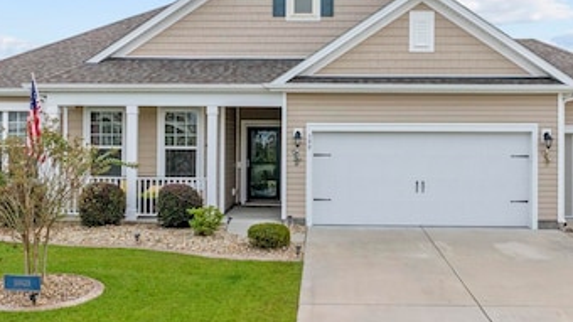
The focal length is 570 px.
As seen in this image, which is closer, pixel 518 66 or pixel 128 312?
pixel 128 312

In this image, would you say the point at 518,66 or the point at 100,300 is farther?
the point at 518,66

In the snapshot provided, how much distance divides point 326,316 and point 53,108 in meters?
9.18

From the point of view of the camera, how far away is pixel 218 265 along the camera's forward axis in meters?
9.26

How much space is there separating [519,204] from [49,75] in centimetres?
1206

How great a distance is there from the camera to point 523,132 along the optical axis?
12597mm

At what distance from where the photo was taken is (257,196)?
16.1 metres

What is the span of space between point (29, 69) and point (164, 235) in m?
7.32

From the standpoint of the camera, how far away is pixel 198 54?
590 inches

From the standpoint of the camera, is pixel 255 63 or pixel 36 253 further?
pixel 255 63

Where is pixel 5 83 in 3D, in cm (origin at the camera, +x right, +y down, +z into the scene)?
(-727, -201, 1467)

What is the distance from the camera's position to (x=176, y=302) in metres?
7.23

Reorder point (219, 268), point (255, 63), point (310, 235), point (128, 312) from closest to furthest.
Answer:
point (128, 312) < point (219, 268) < point (310, 235) < point (255, 63)

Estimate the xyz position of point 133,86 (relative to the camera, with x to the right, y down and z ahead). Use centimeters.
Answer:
(-347, -169, 1287)

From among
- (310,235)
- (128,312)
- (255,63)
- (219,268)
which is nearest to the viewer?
(128,312)

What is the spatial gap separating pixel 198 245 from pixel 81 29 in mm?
12397

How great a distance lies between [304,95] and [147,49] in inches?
194

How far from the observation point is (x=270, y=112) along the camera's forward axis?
15.5 m

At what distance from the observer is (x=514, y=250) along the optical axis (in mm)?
10484

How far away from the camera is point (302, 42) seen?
14.9 meters

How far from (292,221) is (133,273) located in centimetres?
479

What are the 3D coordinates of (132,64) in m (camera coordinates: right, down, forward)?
(-3.95, -2.46, 14.49)

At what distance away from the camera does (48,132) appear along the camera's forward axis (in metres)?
7.68
